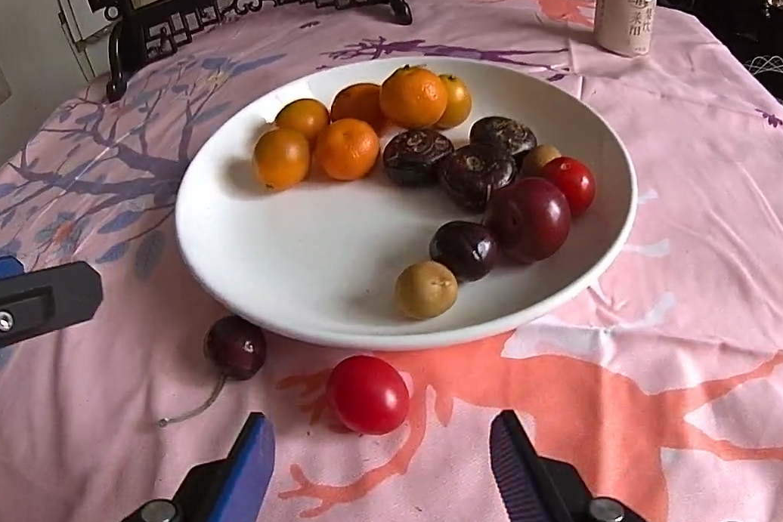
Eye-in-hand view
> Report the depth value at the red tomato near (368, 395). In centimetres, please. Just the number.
16.8
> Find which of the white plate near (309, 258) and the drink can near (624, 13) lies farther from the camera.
drink can
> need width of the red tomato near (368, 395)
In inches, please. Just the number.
1.2
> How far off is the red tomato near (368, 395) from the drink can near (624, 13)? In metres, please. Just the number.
0.446
